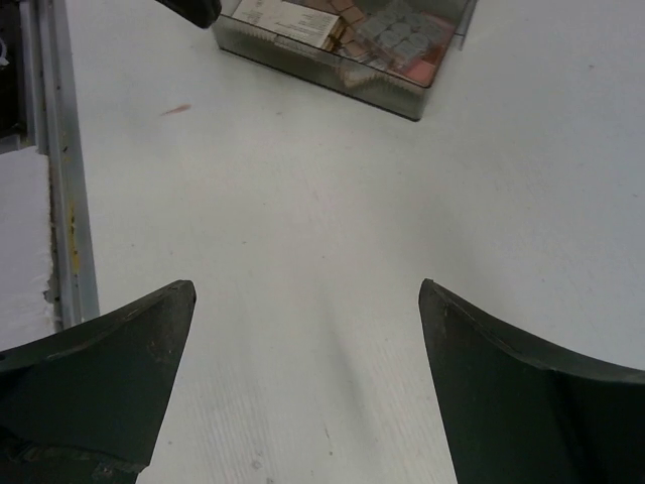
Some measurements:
### Compute the depth of pixel <90, 347> in camera coordinates. Measure in centimetres.
Pixel <90, 347> appears at a camera distance of 8.4 centimeters.

### Work out whether pixel <181, 174> or pixel <568, 430> is the more distant one.
Comparing how far pixel <181, 174> and pixel <568, 430> are from the camera, the farther is pixel <181, 174>.

### How far from the camera would you say pixel <31, 165> is in centimetres?
Pixel <31, 165> lies at roughly 39.5 centimeters from the camera.

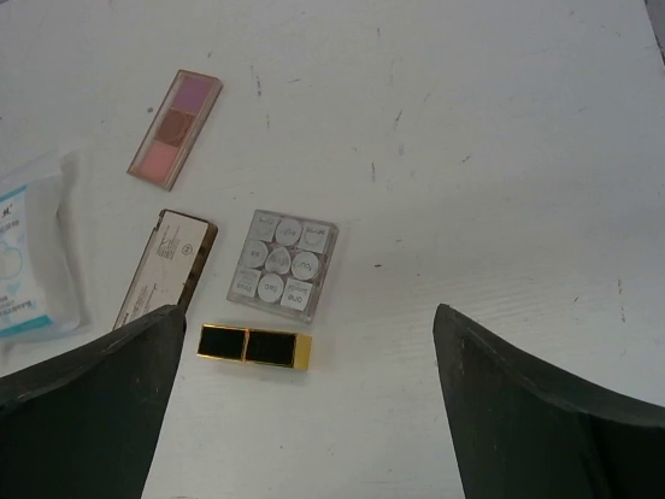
### Compute the depth of pixel <129, 448> in camera coordinates. Measure in centimetres.
Pixel <129, 448> appears at a camera distance of 10.8 centimeters.

### Work out whether pixel <555, 234> or pixel <594, 457> is the more distant one.
Comparing how far pixel <555, 234> and pixel <594, 457> are from the camera, the farther is pixel <555, 234>.

### How far from the camera would you say pixel <230, 201> is in centimetres?
Pixel <230, 201> lies at roughly 37.3 centimeters from the camera.

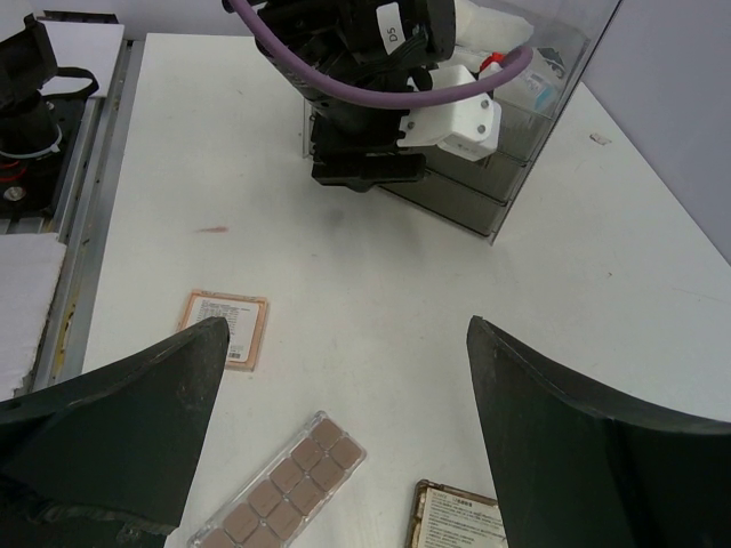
### Compute the depth of pixel <613, 348> in camera coordinates. Measure in centimetres.
Pixel <613, 348> appears at a camera distance of 44.1 centimeters.

### Work out whether pixel <386, 74> or pixel <104, 362> is the more distant one.
Comparing how far pixel <386, 74> and pixel <104, 362> are from the camera, the farther is pixel <104, 362>.

### How far from the camera would you say pixel <249, 354> is in centimetres?
Pixel <249, 354> lies at roughly 38.5 centimeters from the camera.

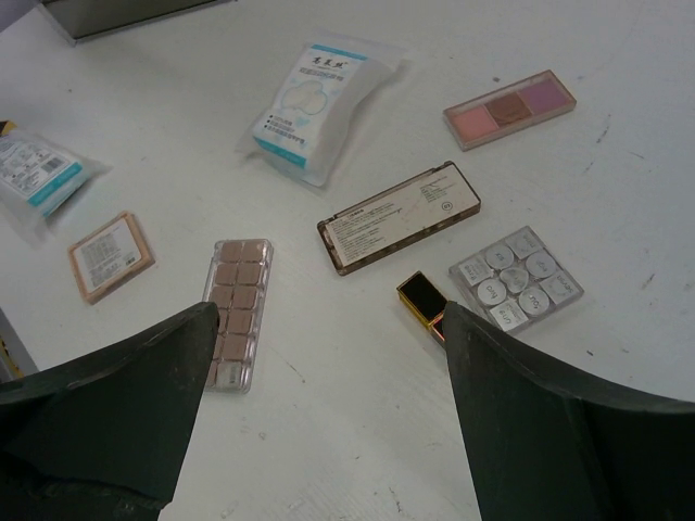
### Compute the depth of pixel <148, 504> in camera coordinates. Measure in centimetres.
Pixel <148, 504> appears at a camera distance of 10.0 centimeters.

### Work out whether pixel <539, 327> or pixel <618, 102> is the more distant one.
Comparing how far pixel <539, 327> and pixel <618, 102> are from the camera, the farther is pixel <618, 102>.

### How far from the camera would you say pixel <333, 452> is in centimetres?
Pixel <333, 452> lies at roughly 29.3 centimeters from the camera.

